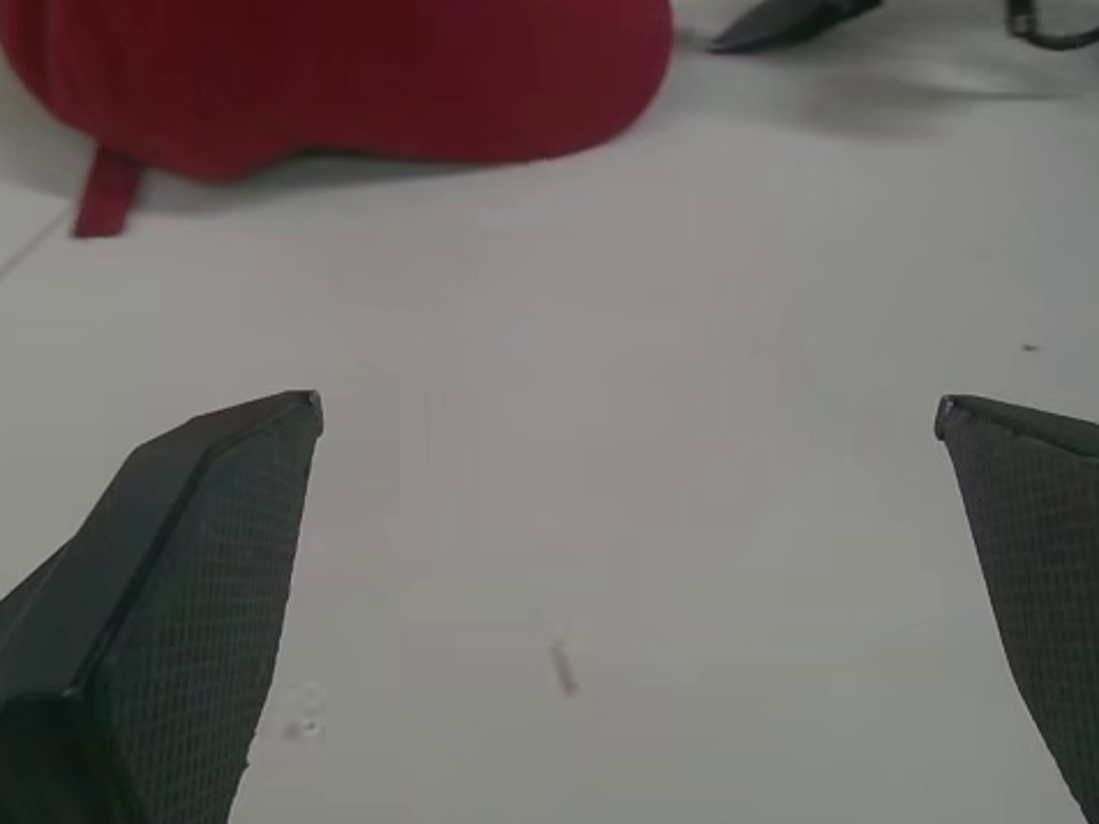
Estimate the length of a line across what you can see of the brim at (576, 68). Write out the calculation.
Real size ≈ 8.2 cm
Opposite edges: (446, 48), (661, 82)
Apparent size = sqrt((661 - 446)^2 + (82 - 48)^2) = 218 px
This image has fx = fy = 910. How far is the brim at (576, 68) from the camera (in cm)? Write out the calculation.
Depth = focal length * real size / apparent size = 910 * 8.2 / 218 = 34.2 cm
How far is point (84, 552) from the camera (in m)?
0.065
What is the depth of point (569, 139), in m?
0.325
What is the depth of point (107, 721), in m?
0.057
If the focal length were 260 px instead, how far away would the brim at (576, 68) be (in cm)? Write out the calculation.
Depth = focal length * real size / apparent size = 260 * 8.2 / 218 = 9.8 cm
